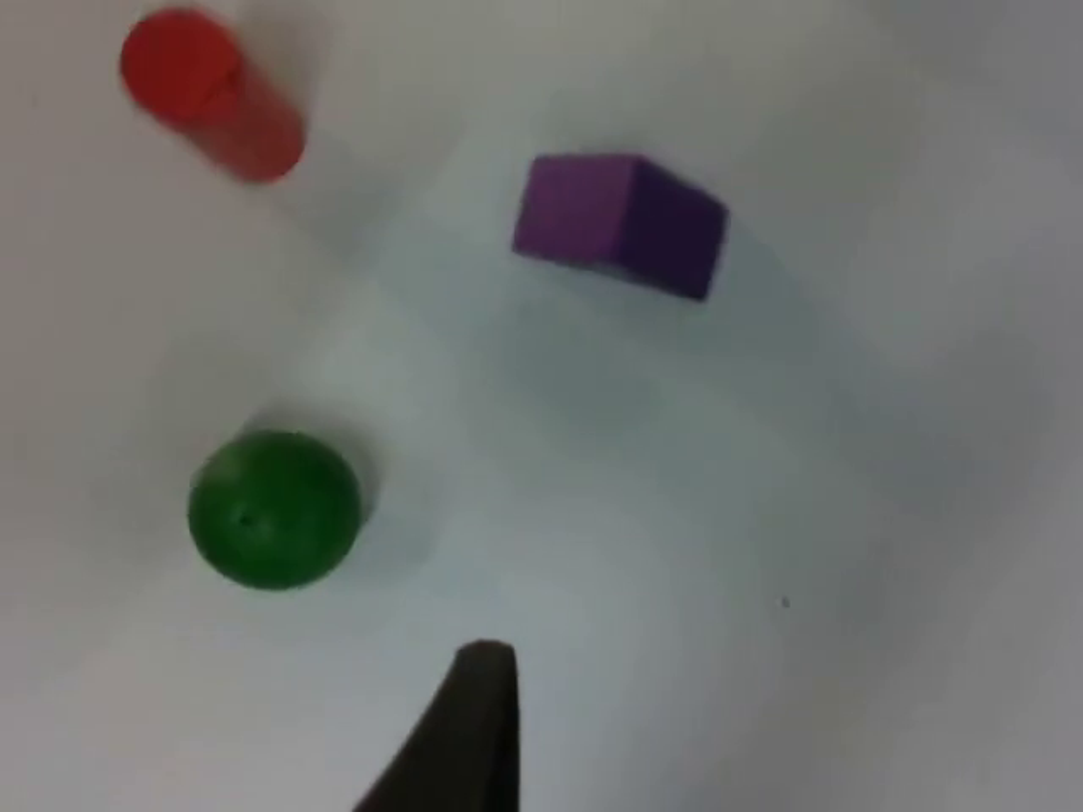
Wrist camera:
**Question:** If the green ball were slid sideways to the nearer side edge of the photo, which edge would it reach, right or left?
**Answer:** Left

**Question:** Would the NumPy slice img[:, :img.shape[1] // 2] include the green ball?
**Answer:** Yes

